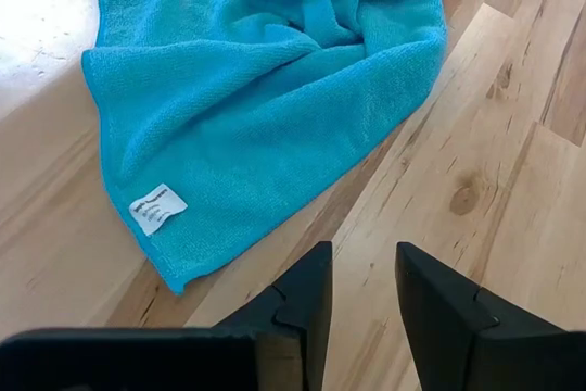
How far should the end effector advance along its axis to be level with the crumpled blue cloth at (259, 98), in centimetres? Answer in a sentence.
In the gripper's forward direction, the gap from the tips to the crumpled blue cloth at (259, 98) measures 16.1 centimetres.
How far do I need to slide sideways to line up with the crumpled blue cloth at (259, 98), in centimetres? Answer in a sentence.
I need to move sideways to line up with the crumpled blue cloth at (259, 98), and the move is 6.6 centimetres left.
